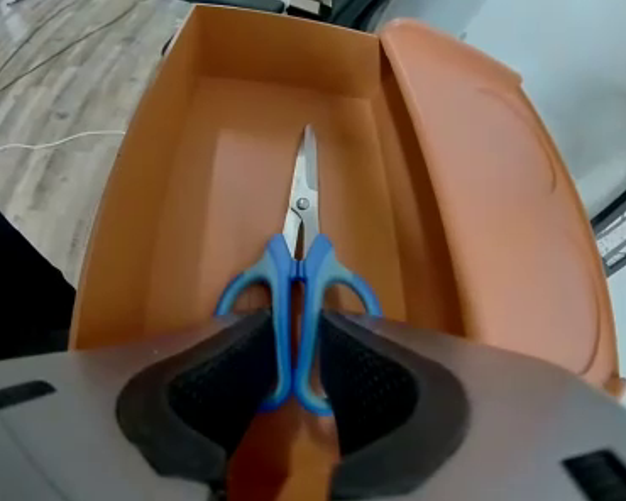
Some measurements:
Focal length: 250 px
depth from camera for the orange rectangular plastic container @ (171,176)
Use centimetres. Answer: 13.1
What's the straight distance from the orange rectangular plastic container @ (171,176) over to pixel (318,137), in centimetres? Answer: 9.8
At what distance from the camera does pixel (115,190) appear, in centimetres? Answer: 8.1
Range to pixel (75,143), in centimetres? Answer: 77.9
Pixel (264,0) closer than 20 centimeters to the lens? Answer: no
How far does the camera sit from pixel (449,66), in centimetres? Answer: 13.3
